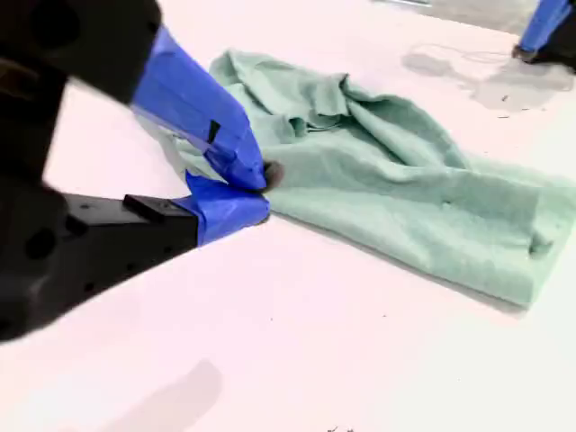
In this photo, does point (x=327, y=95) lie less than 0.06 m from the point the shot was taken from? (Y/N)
N

